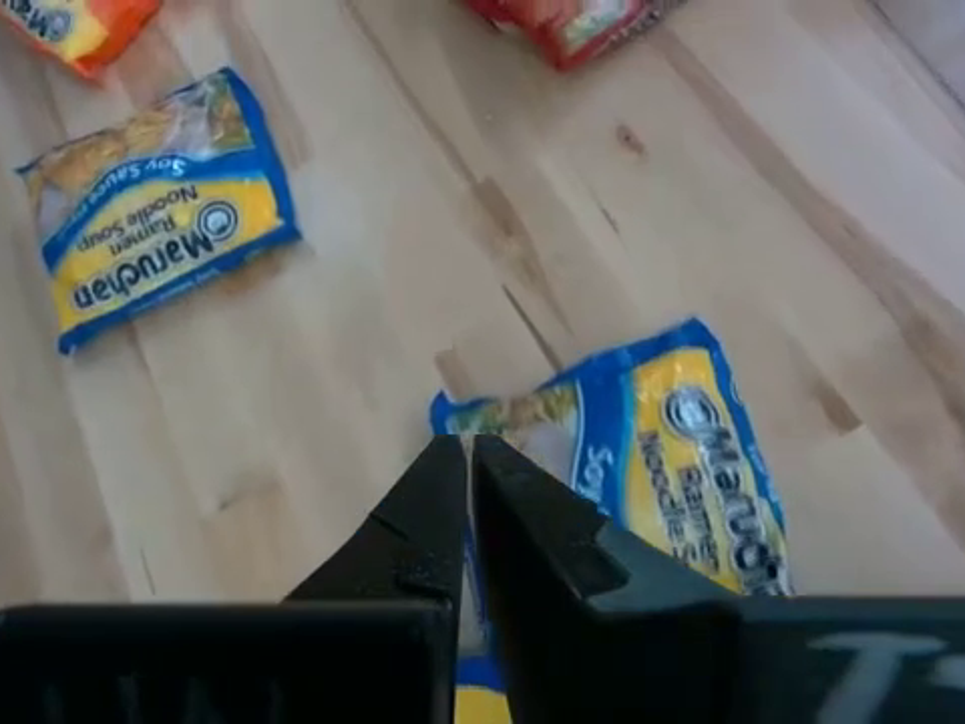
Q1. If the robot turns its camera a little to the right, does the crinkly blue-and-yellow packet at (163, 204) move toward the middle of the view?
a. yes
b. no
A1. b

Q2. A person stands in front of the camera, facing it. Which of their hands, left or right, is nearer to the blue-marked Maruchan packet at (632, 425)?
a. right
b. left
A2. b

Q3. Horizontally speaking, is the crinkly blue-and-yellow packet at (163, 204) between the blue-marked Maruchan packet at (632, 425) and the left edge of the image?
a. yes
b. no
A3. a

